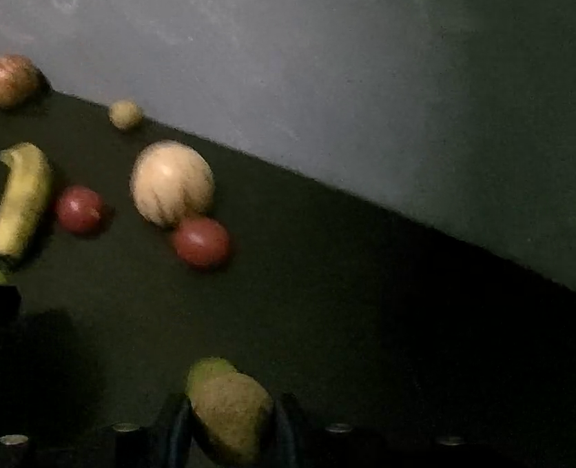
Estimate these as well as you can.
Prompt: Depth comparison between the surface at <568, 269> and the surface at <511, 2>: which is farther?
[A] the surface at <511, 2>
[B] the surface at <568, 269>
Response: B

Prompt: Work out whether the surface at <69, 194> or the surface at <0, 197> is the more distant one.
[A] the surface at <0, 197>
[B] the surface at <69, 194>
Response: A

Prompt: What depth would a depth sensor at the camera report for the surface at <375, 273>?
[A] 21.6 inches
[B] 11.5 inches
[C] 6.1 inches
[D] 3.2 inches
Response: B

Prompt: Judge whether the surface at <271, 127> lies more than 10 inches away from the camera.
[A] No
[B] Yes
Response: B

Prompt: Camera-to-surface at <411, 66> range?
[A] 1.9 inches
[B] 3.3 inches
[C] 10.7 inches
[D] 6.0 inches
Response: C

